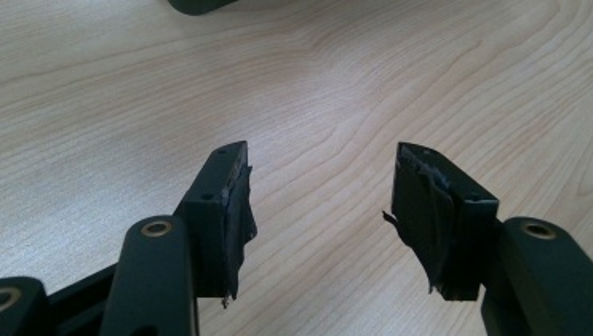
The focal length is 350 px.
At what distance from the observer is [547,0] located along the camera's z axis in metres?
0.32

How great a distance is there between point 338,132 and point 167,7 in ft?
0.37

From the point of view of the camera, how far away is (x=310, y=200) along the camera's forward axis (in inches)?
6.85

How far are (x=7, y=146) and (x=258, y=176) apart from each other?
10.4cm

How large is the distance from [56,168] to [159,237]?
10.2cm

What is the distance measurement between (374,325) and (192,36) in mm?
172

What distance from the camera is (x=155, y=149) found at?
6.13 inches

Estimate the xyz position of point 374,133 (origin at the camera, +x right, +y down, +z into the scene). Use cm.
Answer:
(4.5, -2.0, 20.2)

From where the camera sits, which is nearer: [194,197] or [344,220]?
[194,197]

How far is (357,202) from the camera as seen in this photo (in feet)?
0.60

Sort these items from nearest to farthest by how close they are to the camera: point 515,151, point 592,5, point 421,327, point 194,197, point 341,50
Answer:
point 194,197 → point 421,327 → point 341,50 → point 515,151 → point 592,5

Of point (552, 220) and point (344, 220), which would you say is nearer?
point (344, 220)

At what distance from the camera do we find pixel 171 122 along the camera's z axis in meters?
0.16

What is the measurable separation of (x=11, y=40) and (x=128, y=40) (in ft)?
0.16

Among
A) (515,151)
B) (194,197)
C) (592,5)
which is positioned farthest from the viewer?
(592,5)

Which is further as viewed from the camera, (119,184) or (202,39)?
(202,39)

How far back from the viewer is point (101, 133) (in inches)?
5.89

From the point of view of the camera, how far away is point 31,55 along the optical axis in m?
0.15

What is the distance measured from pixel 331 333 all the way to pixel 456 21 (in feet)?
0.78

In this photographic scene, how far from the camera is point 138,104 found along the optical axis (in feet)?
0.52

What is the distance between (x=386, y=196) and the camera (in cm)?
19.0

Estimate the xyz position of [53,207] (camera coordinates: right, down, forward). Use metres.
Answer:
(-0.097, 0.016, 0.135)

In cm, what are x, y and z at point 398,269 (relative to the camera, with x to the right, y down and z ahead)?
(5.2, 5.2, 17.9)
